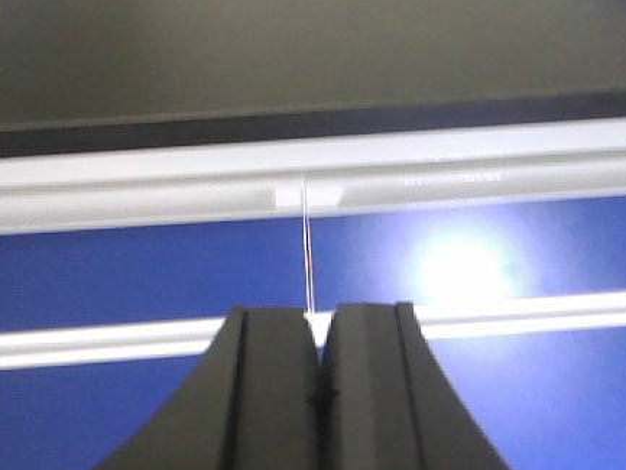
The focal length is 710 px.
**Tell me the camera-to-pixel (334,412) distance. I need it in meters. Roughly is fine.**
0.09

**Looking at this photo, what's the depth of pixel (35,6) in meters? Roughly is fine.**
0.57

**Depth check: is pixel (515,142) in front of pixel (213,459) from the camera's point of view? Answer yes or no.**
no

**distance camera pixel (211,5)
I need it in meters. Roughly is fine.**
0.56

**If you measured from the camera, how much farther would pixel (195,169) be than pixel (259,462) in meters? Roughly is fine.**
0.39

